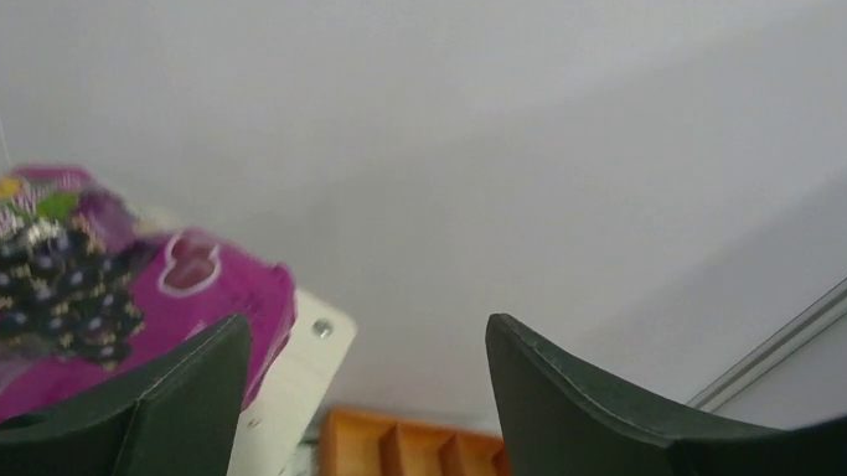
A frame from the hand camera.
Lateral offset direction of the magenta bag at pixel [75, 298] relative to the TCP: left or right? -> left
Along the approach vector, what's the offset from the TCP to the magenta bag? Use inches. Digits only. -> 1
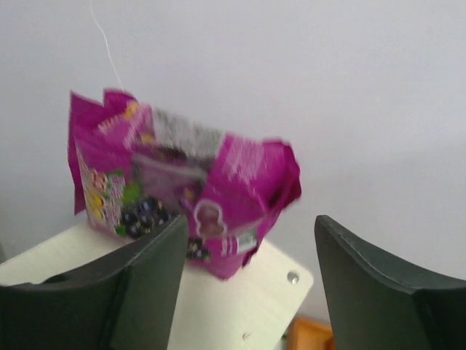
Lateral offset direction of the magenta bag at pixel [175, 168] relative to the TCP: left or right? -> left
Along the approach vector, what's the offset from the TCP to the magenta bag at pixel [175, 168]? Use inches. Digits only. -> 2
